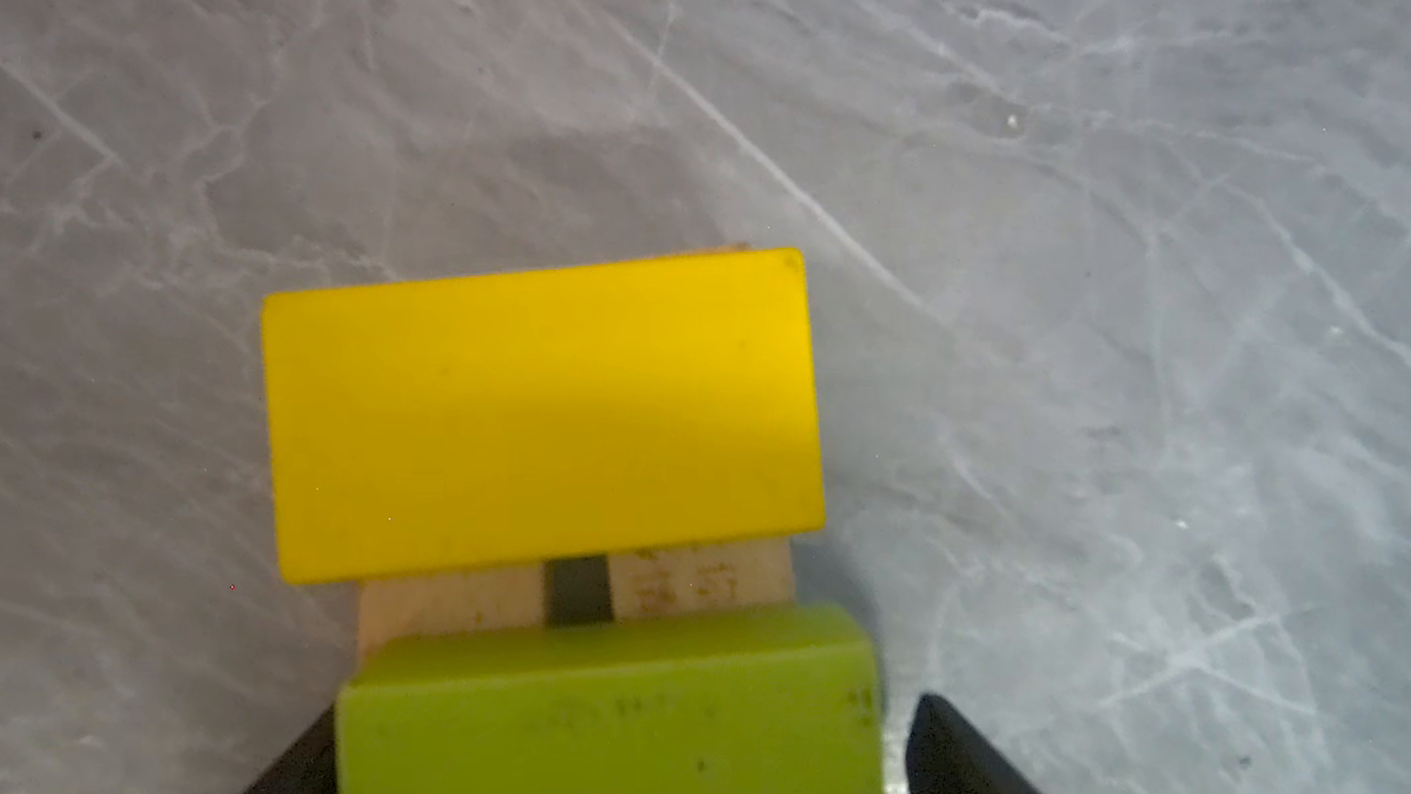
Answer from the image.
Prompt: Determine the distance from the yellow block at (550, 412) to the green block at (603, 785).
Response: Roughly 0.038 m

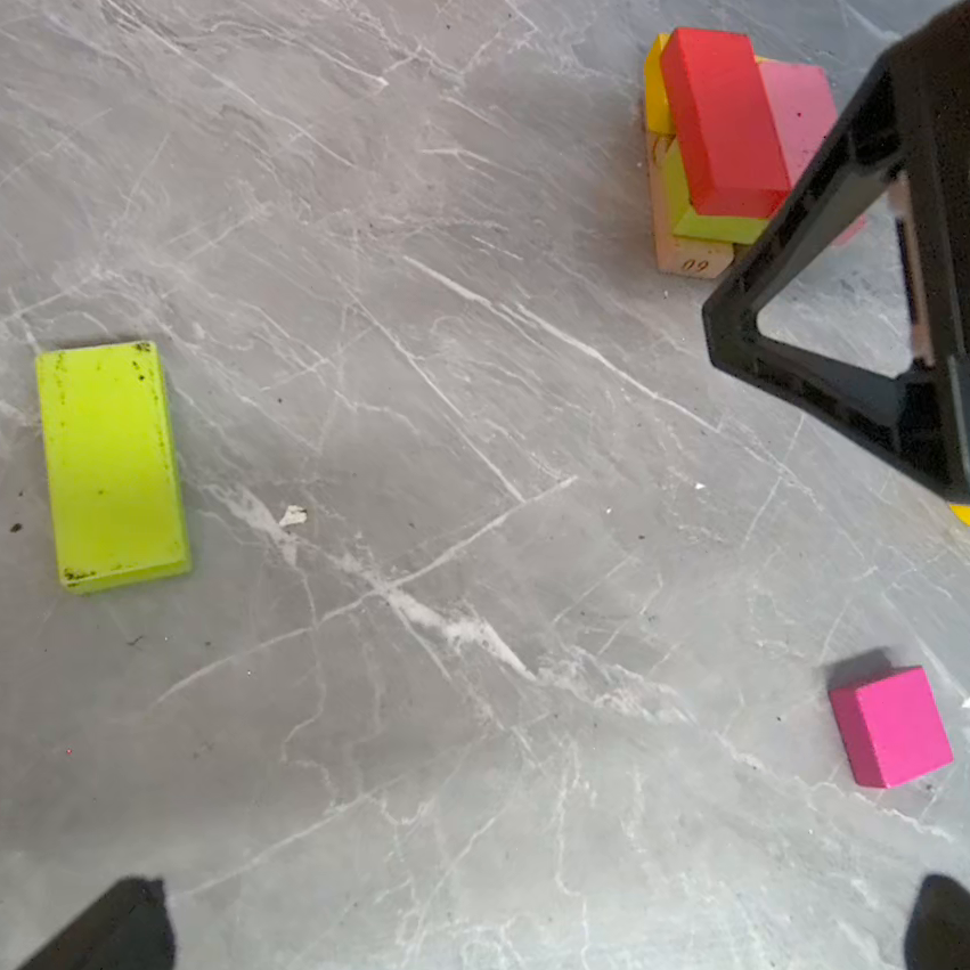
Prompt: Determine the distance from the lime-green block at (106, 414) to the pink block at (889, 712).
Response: Roughly 0.252 m

